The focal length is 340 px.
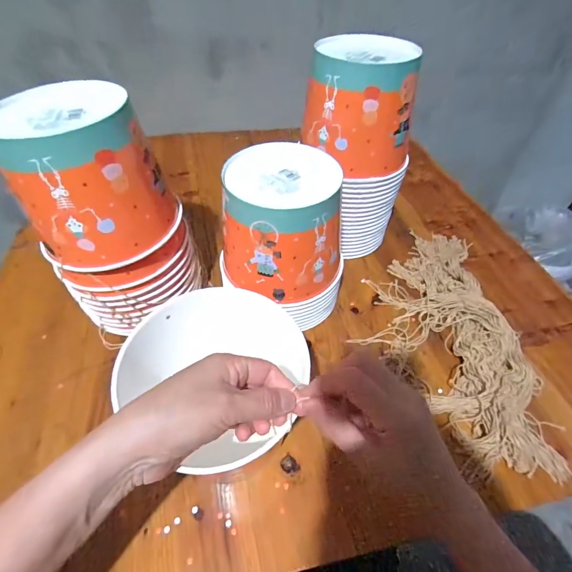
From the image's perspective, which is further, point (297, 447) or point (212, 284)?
point (212, 284)

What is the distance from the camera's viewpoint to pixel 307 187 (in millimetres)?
366

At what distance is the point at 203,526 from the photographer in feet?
1.07

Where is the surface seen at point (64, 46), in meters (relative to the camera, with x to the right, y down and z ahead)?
(-0.433, -0.468, 0.665)

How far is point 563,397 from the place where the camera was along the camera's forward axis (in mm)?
413

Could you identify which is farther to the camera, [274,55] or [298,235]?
[274,55]

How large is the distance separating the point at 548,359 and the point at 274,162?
42.8 centimetres

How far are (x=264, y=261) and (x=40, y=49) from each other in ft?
2.27

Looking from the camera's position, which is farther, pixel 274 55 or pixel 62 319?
pixel 274 55

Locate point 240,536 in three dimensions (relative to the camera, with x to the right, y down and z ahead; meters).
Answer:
(-0.043, 0.238, 0.323)

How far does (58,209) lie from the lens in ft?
1.03

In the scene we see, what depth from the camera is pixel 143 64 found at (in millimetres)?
718

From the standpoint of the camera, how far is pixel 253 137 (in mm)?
821

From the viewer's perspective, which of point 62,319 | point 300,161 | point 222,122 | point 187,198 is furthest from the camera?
point 222,122

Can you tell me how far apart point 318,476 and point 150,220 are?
1.055 feet

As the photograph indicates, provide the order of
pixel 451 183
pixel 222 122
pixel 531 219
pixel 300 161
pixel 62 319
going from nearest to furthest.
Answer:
pixel 300 161, pixel 62 319, pixel 451 183, pixel 222 122, pixel 531 219

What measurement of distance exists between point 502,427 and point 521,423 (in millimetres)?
40

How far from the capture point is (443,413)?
1.289 feet

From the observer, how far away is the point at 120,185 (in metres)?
0.33

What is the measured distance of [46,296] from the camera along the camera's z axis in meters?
0.49

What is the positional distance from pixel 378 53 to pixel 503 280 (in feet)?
1.24

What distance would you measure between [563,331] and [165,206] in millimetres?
548

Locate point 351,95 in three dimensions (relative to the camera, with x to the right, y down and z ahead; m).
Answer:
(0.075, -0.220, 0.395)
